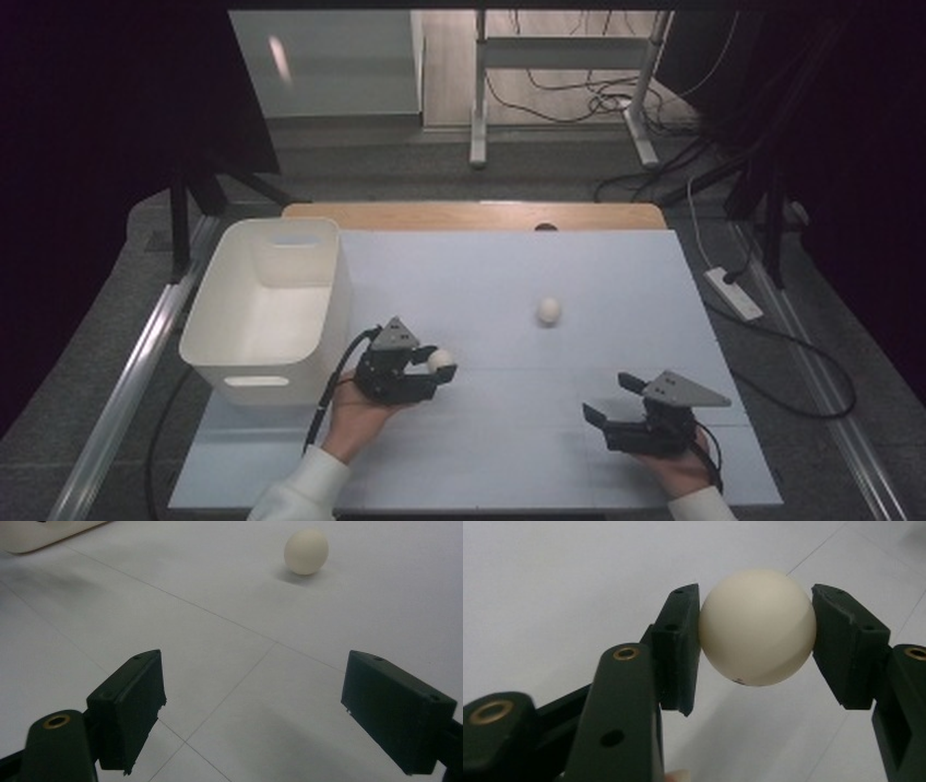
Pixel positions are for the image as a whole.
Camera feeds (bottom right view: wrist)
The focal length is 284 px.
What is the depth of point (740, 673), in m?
0.102
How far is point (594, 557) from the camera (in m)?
0.195
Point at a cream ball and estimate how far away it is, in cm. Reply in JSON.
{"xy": [758, 625], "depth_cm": 9.6}
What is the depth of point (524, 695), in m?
0.062
